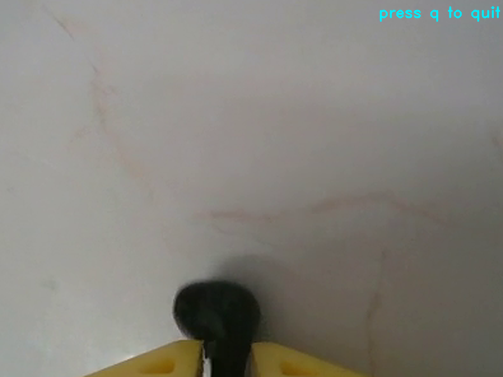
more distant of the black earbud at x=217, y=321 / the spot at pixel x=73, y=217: The spot at pixel x=73, y=217
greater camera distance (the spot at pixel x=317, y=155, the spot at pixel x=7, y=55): The spot at pixel x=7, y=55
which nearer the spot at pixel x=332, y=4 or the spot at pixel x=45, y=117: The spot at pixel x=332, y=4
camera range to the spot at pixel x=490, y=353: 8.4 cm
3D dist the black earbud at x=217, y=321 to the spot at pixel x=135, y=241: 3.1 cm
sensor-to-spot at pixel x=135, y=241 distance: 11.0 cm
